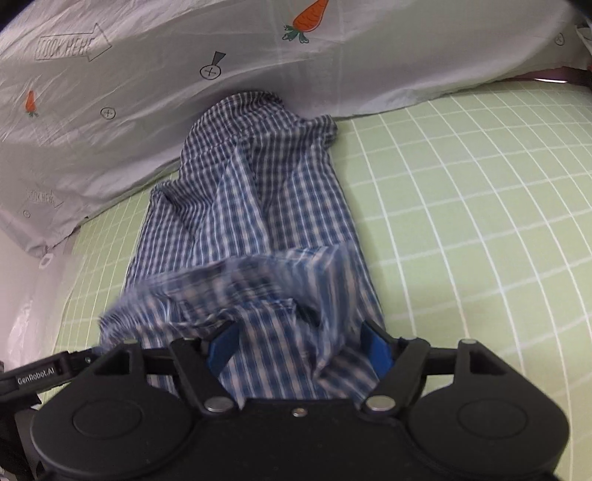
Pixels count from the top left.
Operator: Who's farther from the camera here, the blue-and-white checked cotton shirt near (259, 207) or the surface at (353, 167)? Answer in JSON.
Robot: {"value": "surface at (353, 167)"}
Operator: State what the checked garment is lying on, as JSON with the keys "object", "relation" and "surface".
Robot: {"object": "checked garment", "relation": "on", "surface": "green surface with white grid lines"}
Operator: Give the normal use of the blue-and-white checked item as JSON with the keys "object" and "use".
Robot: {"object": "checked shirt", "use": "wearing on the upper body"}
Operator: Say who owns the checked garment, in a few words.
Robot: Can't tell from the photo.
